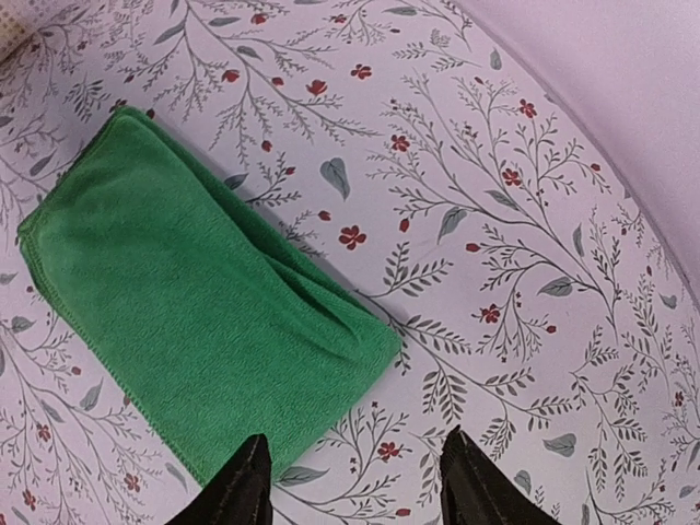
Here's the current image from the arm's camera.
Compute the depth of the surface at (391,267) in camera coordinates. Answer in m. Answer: 0.244 m.
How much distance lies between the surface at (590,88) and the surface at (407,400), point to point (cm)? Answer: About 30.8 cm.
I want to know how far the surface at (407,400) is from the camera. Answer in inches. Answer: Looks like 8.9 in.
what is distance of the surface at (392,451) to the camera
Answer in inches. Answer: Close to 8.5 in.
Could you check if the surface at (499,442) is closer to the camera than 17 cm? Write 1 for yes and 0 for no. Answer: 0
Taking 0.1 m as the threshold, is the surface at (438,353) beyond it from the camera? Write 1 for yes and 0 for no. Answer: 1
